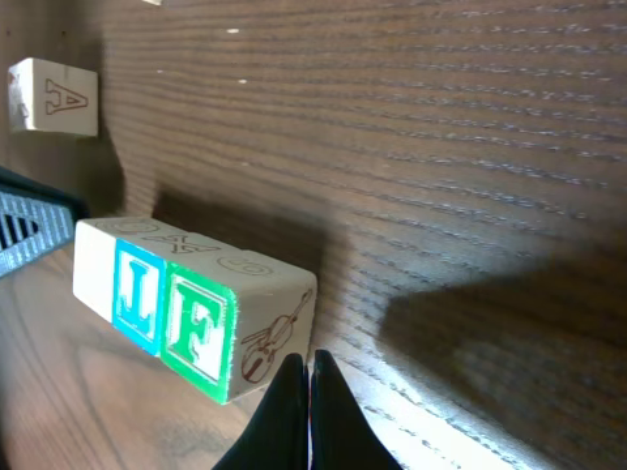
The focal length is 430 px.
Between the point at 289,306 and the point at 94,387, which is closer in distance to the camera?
the point at 289,306

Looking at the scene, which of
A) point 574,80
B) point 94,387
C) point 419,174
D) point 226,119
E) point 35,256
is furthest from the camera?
point 94,387

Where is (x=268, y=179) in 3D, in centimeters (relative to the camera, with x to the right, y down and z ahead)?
(-1.4, -1.7, 13.0)

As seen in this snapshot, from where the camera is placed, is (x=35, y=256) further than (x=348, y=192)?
Yes

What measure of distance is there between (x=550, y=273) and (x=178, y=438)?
0.496ft

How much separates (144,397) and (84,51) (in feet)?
0.55

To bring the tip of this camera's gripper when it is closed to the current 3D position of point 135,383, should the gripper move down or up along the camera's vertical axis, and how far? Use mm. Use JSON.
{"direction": "down", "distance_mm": 33}

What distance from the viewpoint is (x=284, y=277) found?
0.11 meters

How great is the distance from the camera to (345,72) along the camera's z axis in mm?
110

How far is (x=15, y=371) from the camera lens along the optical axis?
0.30 m

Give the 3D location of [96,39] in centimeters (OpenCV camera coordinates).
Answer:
(-10.3, -9.3, 19.6)

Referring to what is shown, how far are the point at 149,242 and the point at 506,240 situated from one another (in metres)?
0.10

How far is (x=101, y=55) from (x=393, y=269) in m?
0.18

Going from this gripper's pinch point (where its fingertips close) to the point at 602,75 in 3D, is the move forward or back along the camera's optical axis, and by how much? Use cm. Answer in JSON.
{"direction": "back", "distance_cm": 1.8}

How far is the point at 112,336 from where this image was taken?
201 mm

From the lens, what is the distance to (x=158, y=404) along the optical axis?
17.7 cm

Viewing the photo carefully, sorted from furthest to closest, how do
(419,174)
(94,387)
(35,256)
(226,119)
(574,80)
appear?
1. (94,387)
2. (35,256)
3. (226,119)
4. (419,174)
5. (574,80)

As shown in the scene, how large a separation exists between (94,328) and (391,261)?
175 mm

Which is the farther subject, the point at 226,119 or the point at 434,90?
the point at 226,119

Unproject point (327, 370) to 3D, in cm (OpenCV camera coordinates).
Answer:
(0.3, 2.6, 8.2)

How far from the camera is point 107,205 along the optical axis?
0.646 ft

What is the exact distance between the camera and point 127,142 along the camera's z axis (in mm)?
182

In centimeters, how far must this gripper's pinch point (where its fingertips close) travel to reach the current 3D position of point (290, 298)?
2.3

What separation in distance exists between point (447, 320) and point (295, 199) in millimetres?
53

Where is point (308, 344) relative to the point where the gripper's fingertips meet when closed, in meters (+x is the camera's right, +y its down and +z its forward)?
(0.002, -0.003, 0.027)

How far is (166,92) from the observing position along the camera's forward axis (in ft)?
0.53

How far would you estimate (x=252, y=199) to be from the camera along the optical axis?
0.13 m
